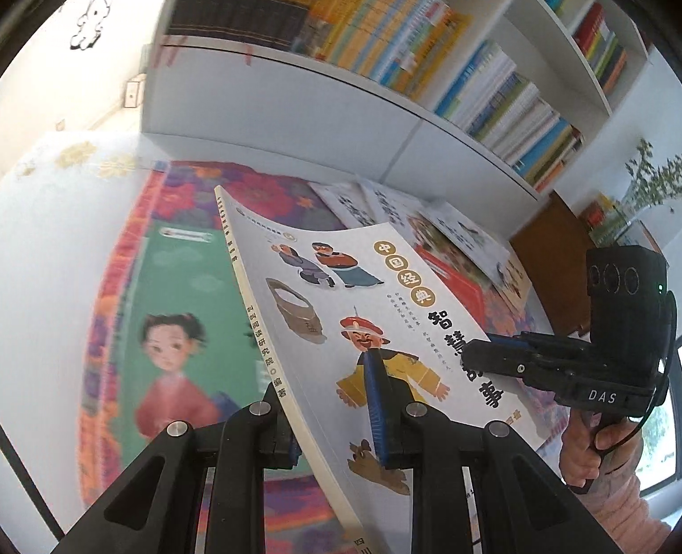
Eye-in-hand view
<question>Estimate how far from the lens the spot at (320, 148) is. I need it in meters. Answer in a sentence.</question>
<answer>The camera is separated from the spot at (320, 148) by 0.479 m.</answer>
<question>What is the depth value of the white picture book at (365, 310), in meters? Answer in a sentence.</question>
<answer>The white picture book at (365, 310) is at a depth of 0.169 m.</answer>
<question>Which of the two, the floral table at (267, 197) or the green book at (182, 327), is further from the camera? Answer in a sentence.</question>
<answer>For the floral table at (267, 197) versus the green book at (182, 327), the deeper object is the floral table.</answer>
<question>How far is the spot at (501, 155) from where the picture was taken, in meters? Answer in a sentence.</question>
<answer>Relative to the camera, the spot at (501, 155) sits at a depth of 0.572 m.</answer>
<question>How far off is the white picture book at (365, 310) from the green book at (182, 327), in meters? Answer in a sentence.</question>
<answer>The actual distance between the green book at (182, 327) and the white picture book at (365, 310) is close to 0.137 m.</answer>
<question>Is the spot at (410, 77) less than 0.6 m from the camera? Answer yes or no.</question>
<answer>yes</answer>
